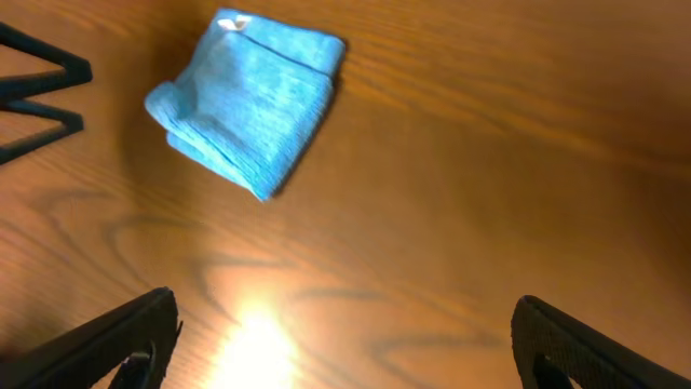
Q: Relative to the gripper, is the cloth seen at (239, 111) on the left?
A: yes
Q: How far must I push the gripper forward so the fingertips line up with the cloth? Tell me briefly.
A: 0.289 meters ahead.
